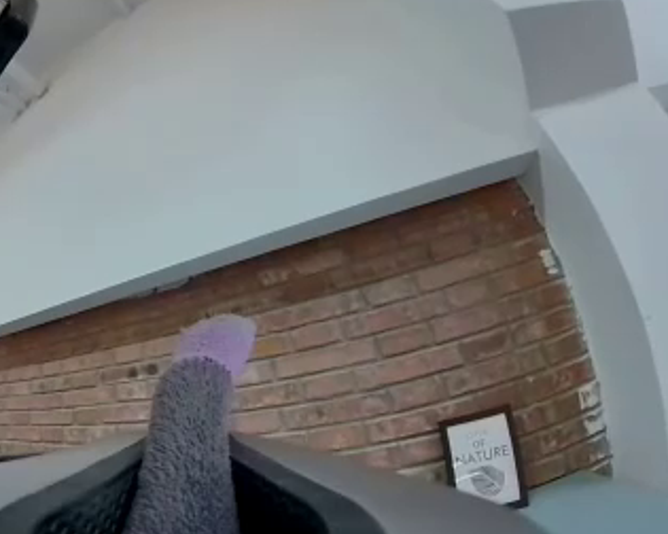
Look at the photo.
**Estimate the depth separation of the spot at (88, 79) relative to the spot at (160, 274).**
Roughly 35.9 cm farther from the camera.

**From the camera, how far is the cloth near (191, 407)?**
7.9 cm from the camera.

**Guess how far the spot at (196, 407) is from the lens.**
It's about 8.0 cm away.

**Between the spot at (121, 380) and the spot at (81, 174), how much farther out is the latter?**
Estimated 11.5 cm.

**Give me the depth of the spot at (408, 79).**
83.4 cm or so.

**Camera-to-spot at (259, 66) range?**
92.1 cm, roughly.

